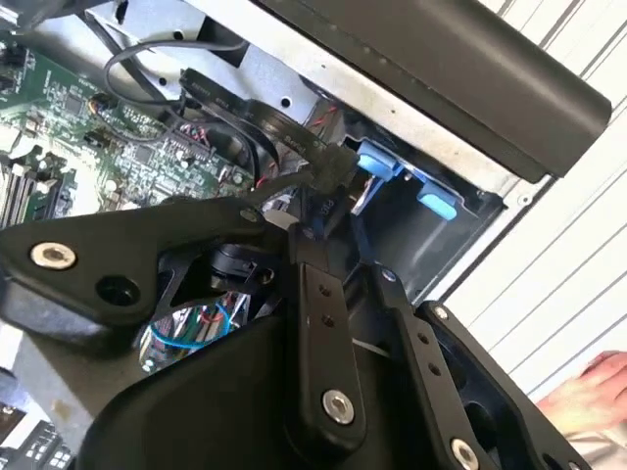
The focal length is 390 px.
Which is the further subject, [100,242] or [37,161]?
[37,161]

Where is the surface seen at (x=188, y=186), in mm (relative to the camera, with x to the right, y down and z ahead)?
(-101, -39, 318)

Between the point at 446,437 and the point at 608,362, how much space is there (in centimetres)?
56.9

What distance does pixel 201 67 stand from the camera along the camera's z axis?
0.669ft

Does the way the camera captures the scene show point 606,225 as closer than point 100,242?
No

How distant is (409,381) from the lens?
0.267ft

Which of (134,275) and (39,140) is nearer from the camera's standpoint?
(134,275)

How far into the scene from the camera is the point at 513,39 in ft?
0.432

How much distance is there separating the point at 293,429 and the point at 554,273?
0.352 meters

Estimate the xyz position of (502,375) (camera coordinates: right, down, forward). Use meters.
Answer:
(0.049, 0.037, 0.100)

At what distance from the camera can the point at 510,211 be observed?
6.02 inches

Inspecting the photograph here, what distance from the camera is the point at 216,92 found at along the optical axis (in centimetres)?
16.1

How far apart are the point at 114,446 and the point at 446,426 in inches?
2.18

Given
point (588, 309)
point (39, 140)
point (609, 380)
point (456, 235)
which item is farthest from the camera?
point (609, 380)

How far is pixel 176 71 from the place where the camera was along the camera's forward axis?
0.291 metres

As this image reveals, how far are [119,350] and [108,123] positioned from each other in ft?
0.932

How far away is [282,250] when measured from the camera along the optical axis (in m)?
0.115

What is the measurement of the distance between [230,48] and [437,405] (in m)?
0.185

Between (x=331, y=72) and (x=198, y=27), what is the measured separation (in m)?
0.101

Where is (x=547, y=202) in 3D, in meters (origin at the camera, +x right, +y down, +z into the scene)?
(0.191, -0.025, 0.313)

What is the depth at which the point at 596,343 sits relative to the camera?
14.68 inches

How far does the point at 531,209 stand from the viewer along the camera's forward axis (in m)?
0.316

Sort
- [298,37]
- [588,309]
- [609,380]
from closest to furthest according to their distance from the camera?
1. [298,37]
2. [588,309]
3. [609,380]
